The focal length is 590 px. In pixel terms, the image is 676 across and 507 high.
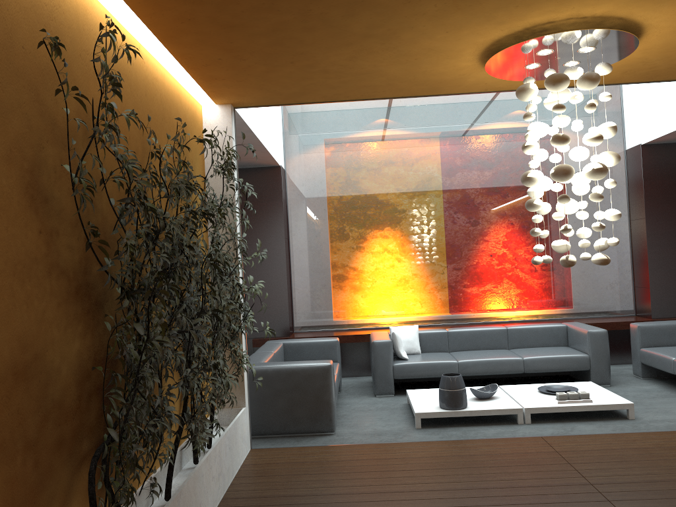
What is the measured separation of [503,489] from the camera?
391cm

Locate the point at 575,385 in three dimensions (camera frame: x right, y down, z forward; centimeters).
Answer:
(253, 141, 623)

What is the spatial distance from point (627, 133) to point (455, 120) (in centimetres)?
247

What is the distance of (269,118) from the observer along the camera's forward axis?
7402mm

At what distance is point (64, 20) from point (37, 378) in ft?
5.21

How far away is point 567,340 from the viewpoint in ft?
24.4

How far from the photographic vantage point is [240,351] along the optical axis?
4642 millimetres

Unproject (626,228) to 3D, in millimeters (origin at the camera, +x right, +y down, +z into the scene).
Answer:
(4189, -369, 8510)

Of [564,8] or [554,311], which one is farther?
[554,311]

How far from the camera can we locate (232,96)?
4.81 m

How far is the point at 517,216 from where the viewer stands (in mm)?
8566

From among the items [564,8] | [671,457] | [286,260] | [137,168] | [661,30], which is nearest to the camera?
[137,168]

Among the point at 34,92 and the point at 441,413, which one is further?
the point at 441,413

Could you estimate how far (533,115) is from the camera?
13.1 ft

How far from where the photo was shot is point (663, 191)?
8.03 meters

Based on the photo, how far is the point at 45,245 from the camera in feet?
7.83

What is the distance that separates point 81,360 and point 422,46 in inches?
112

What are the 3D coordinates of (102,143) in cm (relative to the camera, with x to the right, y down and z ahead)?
(-99, -46, 246)

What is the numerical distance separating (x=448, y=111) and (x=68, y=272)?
703 cm

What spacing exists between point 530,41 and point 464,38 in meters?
0.42

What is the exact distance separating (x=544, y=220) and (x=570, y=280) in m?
0.95

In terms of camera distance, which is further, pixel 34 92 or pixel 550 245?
pixel 550 245

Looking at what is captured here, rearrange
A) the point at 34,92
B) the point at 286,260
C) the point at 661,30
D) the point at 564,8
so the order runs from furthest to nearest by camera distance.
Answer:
the point at 286,260, the point at 661,30, the point at 564,8, the point at 34,92
